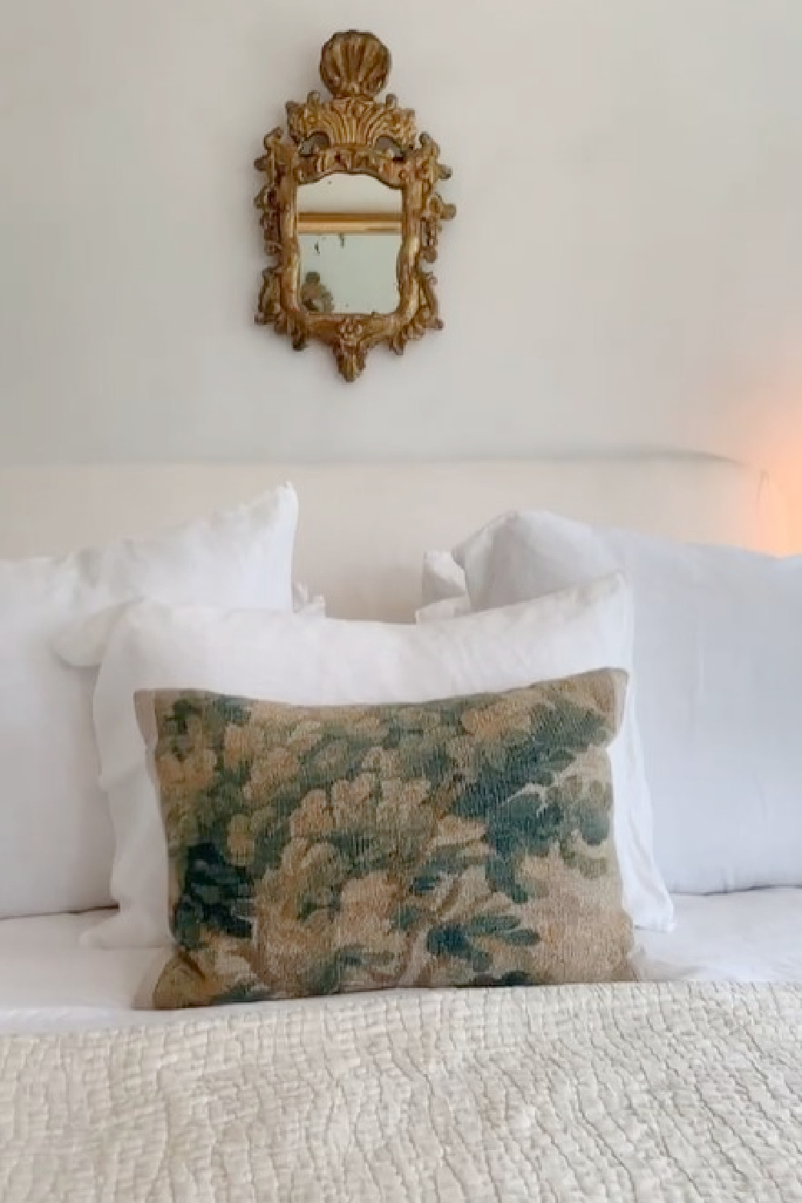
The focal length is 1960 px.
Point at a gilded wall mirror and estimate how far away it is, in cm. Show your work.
Location: (350, 213)
Edge pixels: (350, 379), (353, 33)
Size in the image = √((353 - 350)² + (379 - 33)²) = 346 px
Real size ≈ 50.1 cm
Depth = focal length × real size / size in the image = 1960 × 50.1 / 346 = 283.8 cm
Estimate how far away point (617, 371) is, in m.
2.931
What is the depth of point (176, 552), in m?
2.379
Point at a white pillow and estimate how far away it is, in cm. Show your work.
Location: (332, 682)
Edge pixels: (101, 745), (630, 639)
Size in the image = √((630 - 101)² + (745 - 639)²) = 540 px
Real size ≈ 61.2 cm
Depth = focal length × real size / size in the image = 1960 × 61.2 / 540 = 222.1 cm
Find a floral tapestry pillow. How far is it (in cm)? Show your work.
Location: (390, 844)
Edge pixels: (170, 851), (609, 832)
Size in the image = √((609 - 170)² + (851 - 832)²) = 439 px
Real size ≈ 45.7 cm
Depth = focal length × real size / size in the image = 1960 × 45.7 / 439 = 204.0 cm
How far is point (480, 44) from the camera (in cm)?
283.6
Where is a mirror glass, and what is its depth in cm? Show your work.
Location: (349, 245)
Edge pixels: (346, 175), (351, 312)
Size in the image = √((351 - 346)² + (312 - 175)²) = 137 px
Real size ≈ 20.0 cm
Depth = focal length × real size / size in the image = 1960 × 20.0 / 137 = 286.1 cm
